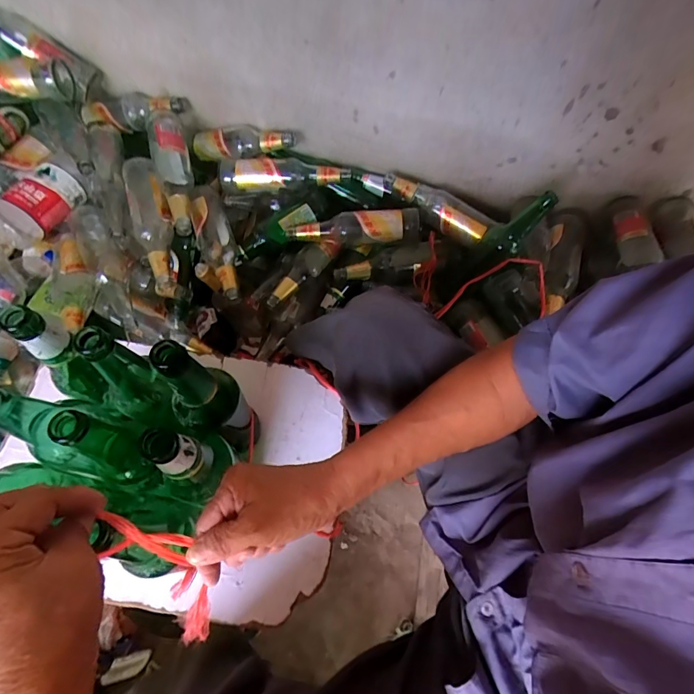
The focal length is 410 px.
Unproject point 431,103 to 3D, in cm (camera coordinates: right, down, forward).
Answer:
(13.6, -39.1, 65.1)

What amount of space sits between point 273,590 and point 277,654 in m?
0.295

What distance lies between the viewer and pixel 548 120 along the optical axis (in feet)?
2.232

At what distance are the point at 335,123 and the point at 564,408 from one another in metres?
0.670

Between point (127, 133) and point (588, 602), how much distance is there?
1003 millimetres

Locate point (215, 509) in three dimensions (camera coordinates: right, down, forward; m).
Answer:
(-0.106, 0.130, 0.327)

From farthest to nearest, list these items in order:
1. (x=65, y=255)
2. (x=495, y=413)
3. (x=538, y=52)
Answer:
(x=65, y=255) > (x=538, y=52) > (x=495, y=413)

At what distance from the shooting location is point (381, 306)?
420mm

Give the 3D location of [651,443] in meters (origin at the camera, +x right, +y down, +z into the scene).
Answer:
(0.194, 0.061, 0.259)

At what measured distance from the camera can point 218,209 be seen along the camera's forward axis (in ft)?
2.550

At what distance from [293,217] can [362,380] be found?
1.508 ft

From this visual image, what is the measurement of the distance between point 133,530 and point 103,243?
0.651 m

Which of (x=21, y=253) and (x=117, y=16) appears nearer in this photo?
(x=117, y=16)

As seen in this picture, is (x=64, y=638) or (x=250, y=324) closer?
(x=64, y=638)

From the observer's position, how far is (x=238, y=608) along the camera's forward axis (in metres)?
0.477

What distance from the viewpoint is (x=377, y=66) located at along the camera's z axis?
65.4cm

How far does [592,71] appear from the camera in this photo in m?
0.620

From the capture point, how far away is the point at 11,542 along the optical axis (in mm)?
211

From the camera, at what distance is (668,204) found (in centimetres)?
74.0

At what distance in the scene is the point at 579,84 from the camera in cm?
64.1

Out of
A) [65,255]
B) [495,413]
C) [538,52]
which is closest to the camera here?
[495,413]

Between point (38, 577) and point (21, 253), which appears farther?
point (21, 253)

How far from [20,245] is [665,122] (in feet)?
3.706
